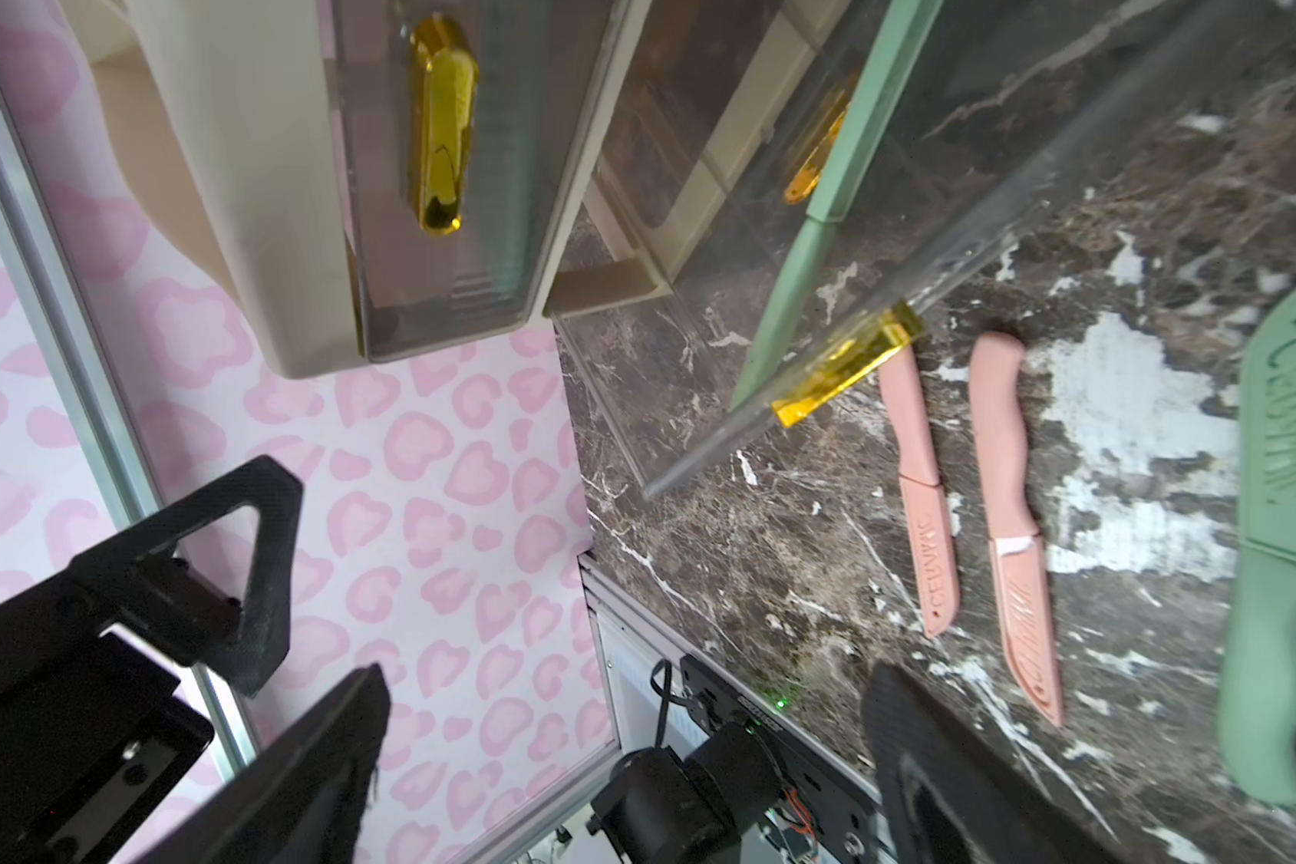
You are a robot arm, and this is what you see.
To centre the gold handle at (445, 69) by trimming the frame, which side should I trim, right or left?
Right
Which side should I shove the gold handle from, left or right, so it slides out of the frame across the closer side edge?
Right
